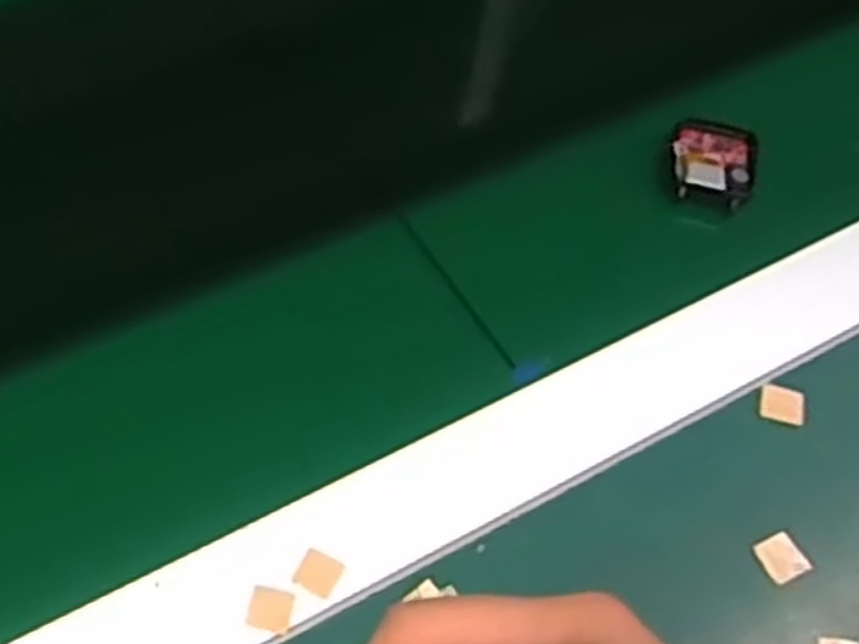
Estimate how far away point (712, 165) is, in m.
0.441
